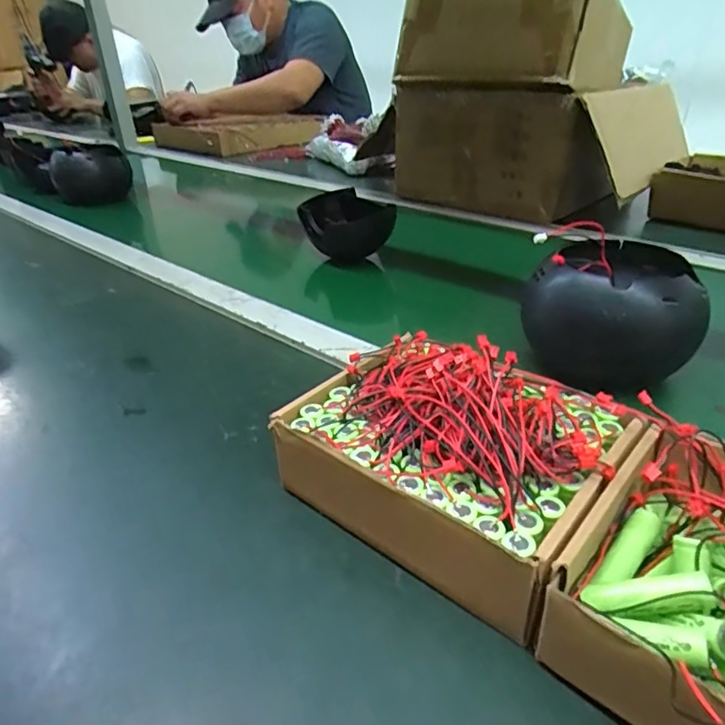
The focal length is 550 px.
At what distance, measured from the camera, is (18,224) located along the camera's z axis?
872 millimetres

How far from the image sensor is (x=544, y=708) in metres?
0.222

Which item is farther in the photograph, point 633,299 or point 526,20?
point 526,20

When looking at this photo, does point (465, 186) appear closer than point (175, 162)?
Yes

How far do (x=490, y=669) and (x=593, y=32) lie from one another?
78.9 cm

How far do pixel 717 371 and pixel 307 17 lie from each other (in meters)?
1.542

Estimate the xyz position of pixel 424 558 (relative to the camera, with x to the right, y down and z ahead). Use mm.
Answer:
(31, 97, 270)

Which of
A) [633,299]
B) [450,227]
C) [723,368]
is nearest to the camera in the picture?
[633,299]

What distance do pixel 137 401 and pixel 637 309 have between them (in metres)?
0.374

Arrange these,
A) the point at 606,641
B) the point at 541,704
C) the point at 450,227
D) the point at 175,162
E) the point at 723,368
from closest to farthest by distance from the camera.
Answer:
the point at 606,641 → the point at 541,704 → the point at 723,368 → the point at 450,227 → the point at 175,162

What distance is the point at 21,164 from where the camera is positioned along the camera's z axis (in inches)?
40.23

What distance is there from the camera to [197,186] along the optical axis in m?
1.378

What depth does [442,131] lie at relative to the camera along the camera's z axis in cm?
85.7

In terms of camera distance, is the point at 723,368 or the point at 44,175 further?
the point at 44,175

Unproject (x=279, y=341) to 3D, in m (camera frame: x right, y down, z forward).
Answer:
(-0.078, -0.020, 0.515)

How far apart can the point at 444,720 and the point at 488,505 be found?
0.294 feet

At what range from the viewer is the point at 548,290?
1.395 feet

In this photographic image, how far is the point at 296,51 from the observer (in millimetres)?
1590

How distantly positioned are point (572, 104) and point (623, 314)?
18.37 inches

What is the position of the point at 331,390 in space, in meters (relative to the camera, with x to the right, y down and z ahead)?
(-0.019, 0.018, 0.341)

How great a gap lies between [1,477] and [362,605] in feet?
0.827

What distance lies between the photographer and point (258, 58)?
1.726m

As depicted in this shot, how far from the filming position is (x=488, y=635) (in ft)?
0.819
